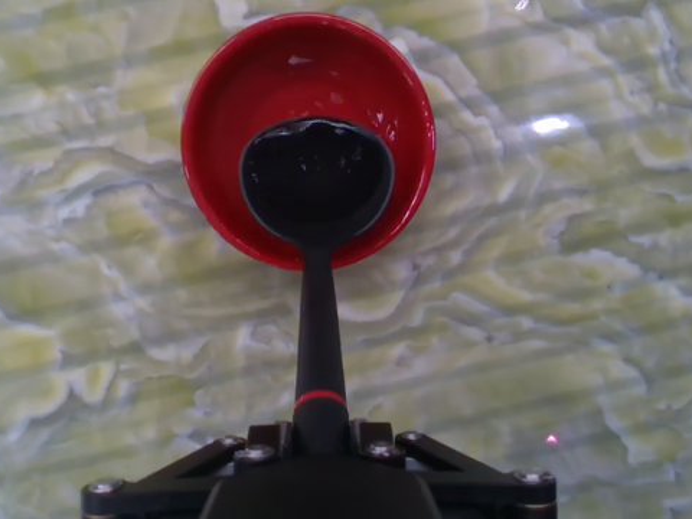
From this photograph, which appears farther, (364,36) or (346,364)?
(346,364)

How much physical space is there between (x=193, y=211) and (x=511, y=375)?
0.274 m

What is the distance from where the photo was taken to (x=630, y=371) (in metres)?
0.521

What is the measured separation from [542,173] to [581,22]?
109mm

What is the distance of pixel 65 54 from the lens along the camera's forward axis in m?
0.444

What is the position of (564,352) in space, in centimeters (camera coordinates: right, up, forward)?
(17.0, -7.2, 51.4)

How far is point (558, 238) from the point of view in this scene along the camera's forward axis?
496mm

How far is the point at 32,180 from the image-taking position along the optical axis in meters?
0.459

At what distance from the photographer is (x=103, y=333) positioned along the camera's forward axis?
1.589 ft

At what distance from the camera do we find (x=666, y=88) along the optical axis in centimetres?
48.0

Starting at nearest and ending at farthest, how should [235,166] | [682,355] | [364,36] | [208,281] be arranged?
1. [364,36]
2. [235,166]
3. [208,281]
4. [682,355]

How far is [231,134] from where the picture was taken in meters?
0.441

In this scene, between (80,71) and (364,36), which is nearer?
(364,36)

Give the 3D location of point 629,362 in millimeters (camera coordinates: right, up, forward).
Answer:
(222, -81, 520)

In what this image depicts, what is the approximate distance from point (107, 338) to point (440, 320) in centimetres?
25.2

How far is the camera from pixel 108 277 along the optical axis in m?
0.476

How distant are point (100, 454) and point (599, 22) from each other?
1.605ft

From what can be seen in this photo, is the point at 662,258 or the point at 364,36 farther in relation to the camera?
the point at 662,258

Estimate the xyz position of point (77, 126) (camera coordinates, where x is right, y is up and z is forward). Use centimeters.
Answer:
(-18.8, 9.3, 45.4)

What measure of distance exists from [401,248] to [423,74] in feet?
0.416

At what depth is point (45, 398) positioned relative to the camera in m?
0.491

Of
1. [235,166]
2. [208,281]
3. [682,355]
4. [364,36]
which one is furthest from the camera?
[682,355]

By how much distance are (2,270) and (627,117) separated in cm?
46.9
